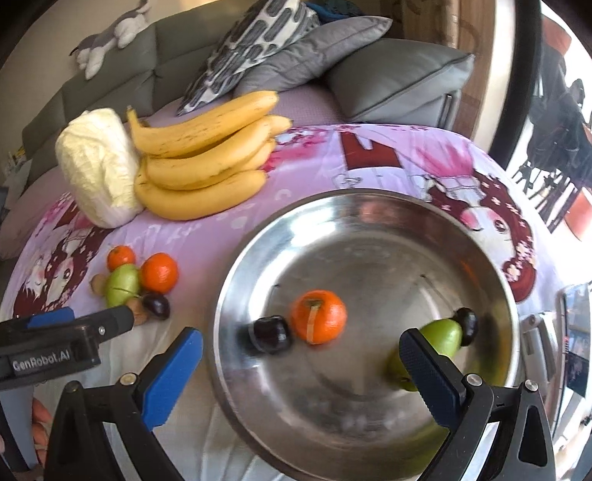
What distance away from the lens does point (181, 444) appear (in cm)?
11.0

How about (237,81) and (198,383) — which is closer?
(198,383)

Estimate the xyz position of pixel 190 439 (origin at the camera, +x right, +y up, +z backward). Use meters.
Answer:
(-0.079, -0.143, -0.114)

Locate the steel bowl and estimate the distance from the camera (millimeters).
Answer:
(372, 218), 215 millimeters

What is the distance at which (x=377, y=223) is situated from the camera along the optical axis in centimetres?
21.5

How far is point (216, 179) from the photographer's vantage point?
9.88 inches

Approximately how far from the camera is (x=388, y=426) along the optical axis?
0.382 ft

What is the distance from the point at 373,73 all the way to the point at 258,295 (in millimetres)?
452

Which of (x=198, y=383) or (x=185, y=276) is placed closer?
(x=198, y=383)

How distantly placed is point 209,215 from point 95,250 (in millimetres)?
192

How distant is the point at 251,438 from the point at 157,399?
0.246ft

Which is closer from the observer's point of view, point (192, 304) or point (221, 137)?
point (192, 304)

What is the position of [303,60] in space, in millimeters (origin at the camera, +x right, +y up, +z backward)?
(16, 404, -416)

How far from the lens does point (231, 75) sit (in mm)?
443

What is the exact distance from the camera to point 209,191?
255mm

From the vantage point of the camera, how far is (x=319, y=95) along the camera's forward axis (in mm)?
481

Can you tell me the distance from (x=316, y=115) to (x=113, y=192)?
38.6 centimetres

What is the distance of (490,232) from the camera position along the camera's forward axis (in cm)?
19.9
